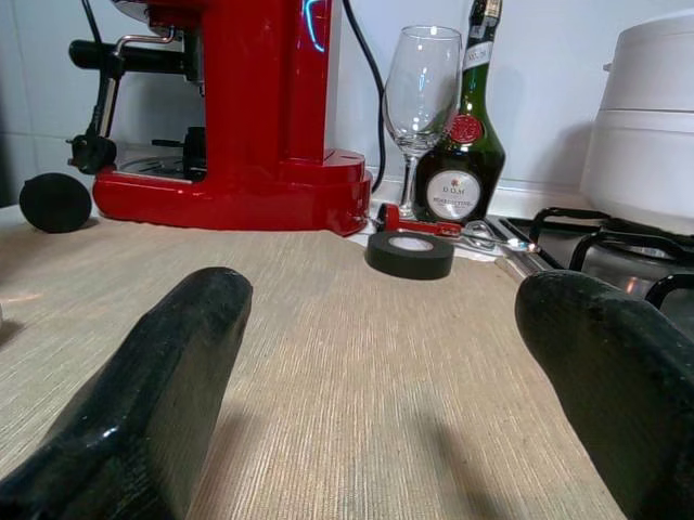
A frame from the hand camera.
Looking through the camera, the dark bottle seen at (x=462, y=130) is about 441 millimetres away.
The additional distance from the camera to point (x=540, y=182), beyond point (x=492, y=145), is 100 millimetres.
The distance between the lens and point (x=143, y=295) is 250 millimetres.
Seen from the camera, point (x=244, y=445) lies at a depth of 151 millimetres.
Point (x=452, y=291) lies at roughly 298 millimetres from the camera.
In this photo, of point (x=600, y=212) and point (x=583, y=334), the more distant one is point (x=600, y=212).
The segment joining point (x=492, y=145) and point (x=600, y=212) has a length of 124 millimetres.
A string stretched from the dark bottle seen at (x=462, y=130) to point (x=583, y=334) would measure 396 millimetres.
